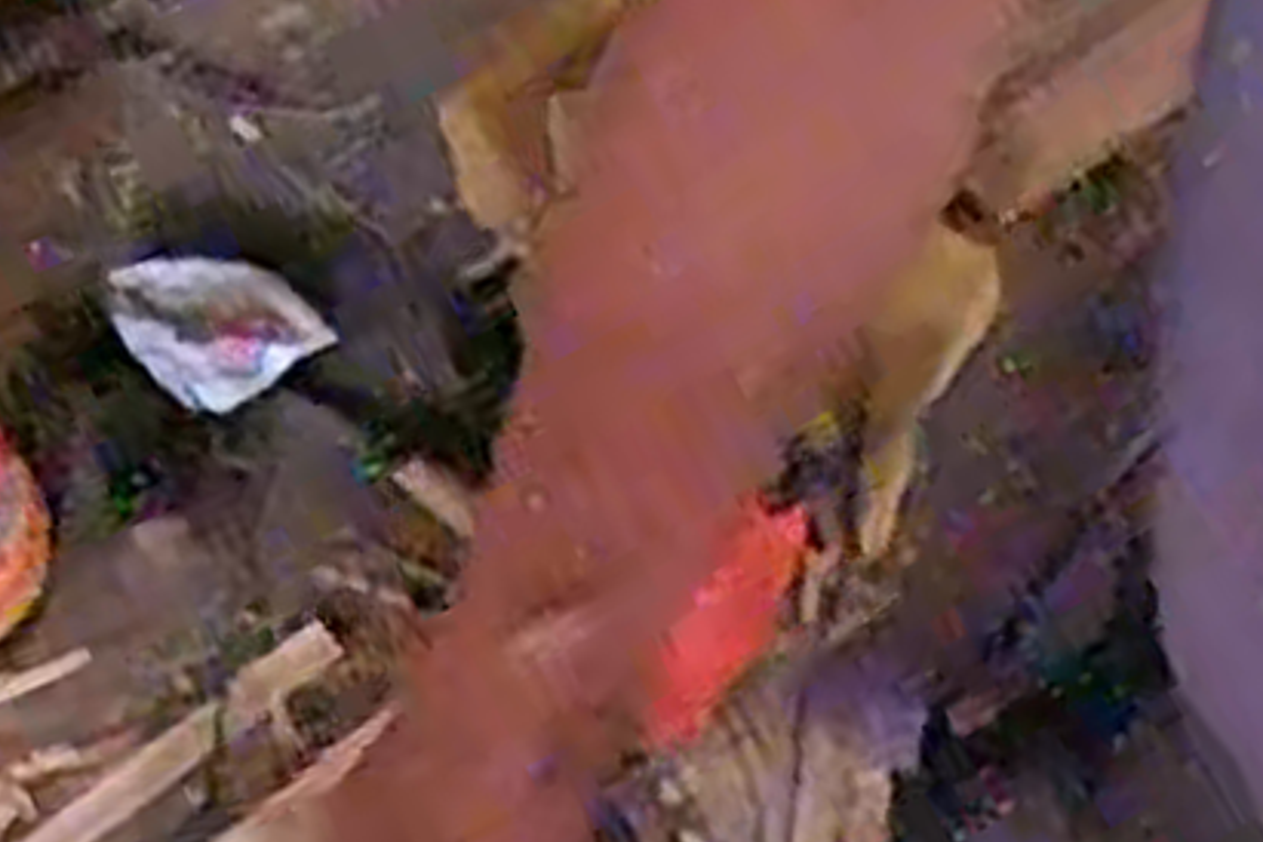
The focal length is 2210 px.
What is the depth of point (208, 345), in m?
1.404
